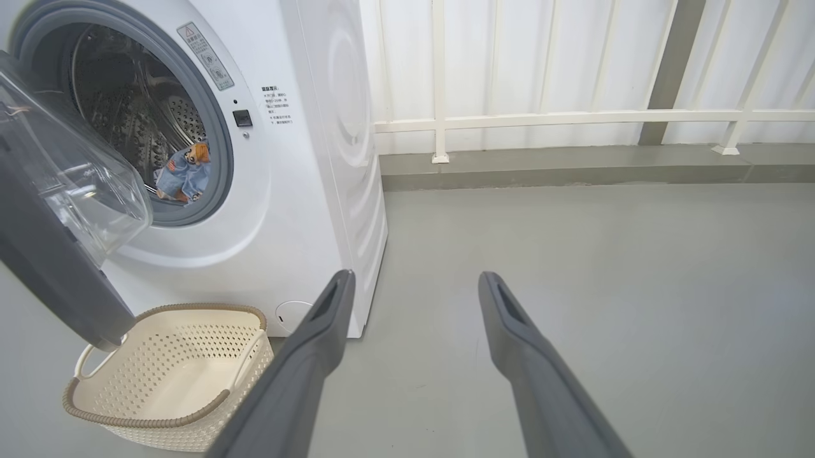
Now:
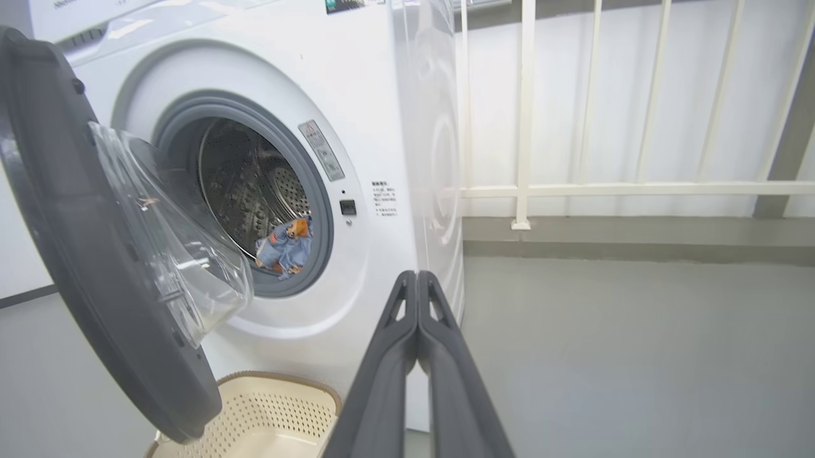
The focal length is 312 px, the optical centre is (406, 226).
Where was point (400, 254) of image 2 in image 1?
[301, 163]
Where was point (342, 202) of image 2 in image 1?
[236, 113]
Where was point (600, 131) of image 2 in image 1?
[510, 64]
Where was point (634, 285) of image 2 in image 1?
[535, 205]
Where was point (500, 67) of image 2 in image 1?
out of view
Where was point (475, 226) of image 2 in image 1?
[398, 161]
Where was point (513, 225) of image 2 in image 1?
[433, 159]
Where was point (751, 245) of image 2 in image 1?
[631, 165]
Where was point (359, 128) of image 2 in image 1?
[240, 27]
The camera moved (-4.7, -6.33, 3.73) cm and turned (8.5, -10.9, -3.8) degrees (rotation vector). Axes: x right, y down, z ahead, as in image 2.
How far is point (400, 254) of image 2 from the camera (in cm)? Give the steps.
In image 1: (301, 163)
Lens distortion: small
With the camera's turn undone = (301, 163) rotated by (-8.5, 10.9, 3.8) degrees = (368, 207)
Disparity in y = 207 − 254 = -47 px
Pixels from centre = 207 − 226 = -19 px
Depth = (focal length × move down − pixels from centre × move ahead) ÷ disparity = (312 × (-6.33) − (-19) × 3.73) ÷ (-47) = (-1974.96 − (-70.87)) ÷ (-47) = -1904.09 ÷ (-47) = 40.5 cm
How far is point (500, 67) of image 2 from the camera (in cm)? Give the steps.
In image 1: out of view, so can't triangulate
Depth ≈ 103.3 cm
